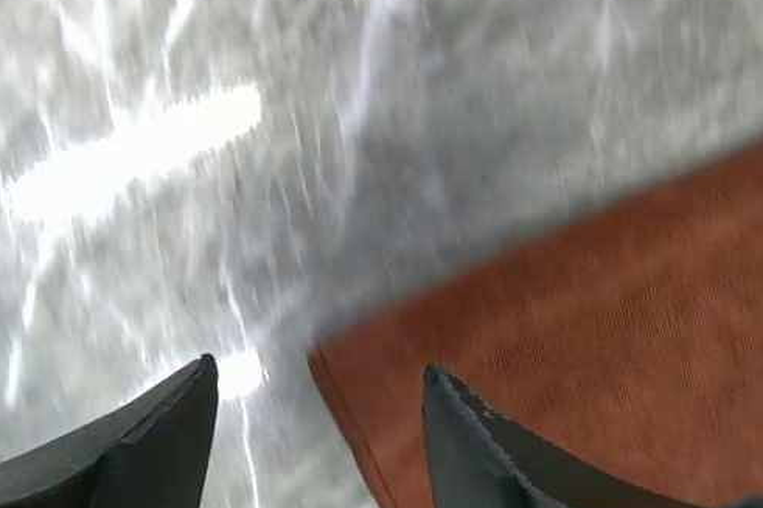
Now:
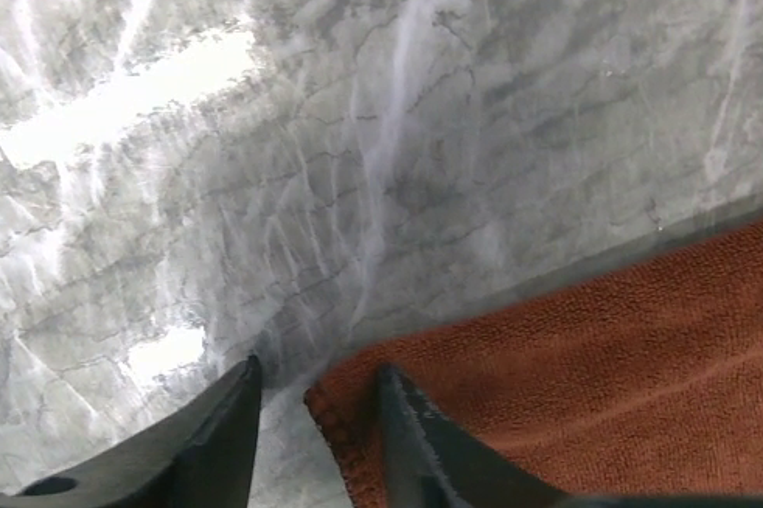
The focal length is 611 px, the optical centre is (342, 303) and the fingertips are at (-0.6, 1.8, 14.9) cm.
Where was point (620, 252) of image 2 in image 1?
[534, 196]
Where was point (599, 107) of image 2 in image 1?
[509, 88]
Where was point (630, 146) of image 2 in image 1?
[534, 117]
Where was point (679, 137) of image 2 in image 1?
[570, 108]
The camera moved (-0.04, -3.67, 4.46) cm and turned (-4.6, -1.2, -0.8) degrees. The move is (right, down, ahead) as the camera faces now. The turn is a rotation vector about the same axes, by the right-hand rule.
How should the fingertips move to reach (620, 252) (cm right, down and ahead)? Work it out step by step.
Match in image 1: (534, 196)
Lens distortion: small
With the camera's turn undone = (534, 196) rotated by (4.6, 1.2, 0.8) degrees = (554, 147)
Disparity in y = 147 - 252 = -105 px
Pixels from centre = 147 - 303 = -156 px
Depth = (focal length · move down - pixels from centre · move ahead) / disparity = (611 · (-3.67) - (-156) · 4.46) / (-105) = (-2242.37 - (-695.76)) / (-105) = -1546.61 / (-105) = 14.7 cm
Right of the camera = (x - centre x) · depth / focal length = (620 - 342) · 14.7 / 611 = 6.7 cm
Down from the camera = (y - centre y) · depth / focal length = (252 - 303) · 14.7 / 611 = -1.2 cm
Offset = (right, down, depth) - fingertips = (6.7, -1.2, 14.7) - (-0.6, 1.8, 14.9) = (7.3, -3.0, -0.2) cm
Between the fingers? no
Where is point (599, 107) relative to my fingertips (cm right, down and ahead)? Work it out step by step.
Match in image 1: (509, 88)
Lens distortion: small
With the camera's turn undone = (509, 88) rotated by (4.6, 1.2, 0.8) degrees = (532, 32)
Disparity in y = 32 - 107 = -75 px
Pixels from centre = 32 - 303 = -271 px
Depth = (focal length · move down - pixels from centre · move ahead) / disparity = (611 · (-3.67) - (-271) · 4.46) / (-75) = (-2242.37 - (-1208.66)) / (-75) = -1033.71 / (-75) = 13.8 cm
Right of the camera = (x - centre x) · depth / focal length = (599 - 342) · 13.8 / 611 = 5.8 cm
Down from the camera = (y - centre y) · depth / focal length = (107 - 303) · 13.8 / 611 = -4.4 cm
Offset = (right, down, depth) - fingertips = (5.8, -4.4, 13.8) - (-0.6, 1.8, 14.9) = (6.4, -6.2, -1.1) cm
Between the fingers? no
